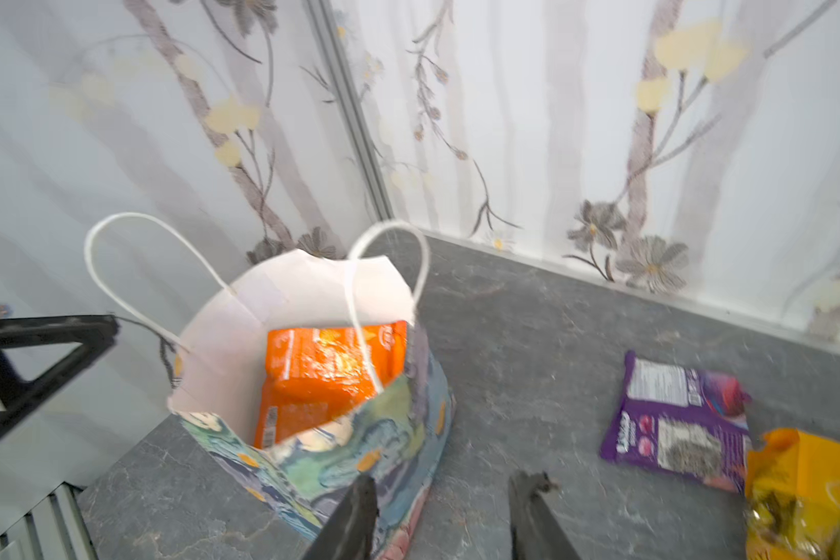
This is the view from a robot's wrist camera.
For the purple packet seen at (678, 430) to stay on its side of the gripper but get farther away, must it move left or right in the camera's view?
Answer: right
Suppose the camera faces due south. Is the purple packet seen at (678, 430) on the west or east side of the orange packet seen at (318, 381)?
Answer: west
To close the horizontal gap between the orange packet seen at (318, 381) and the gripper by moving only the orange packet seen at (318, 381), should it be shifted right or left?
Answer: right
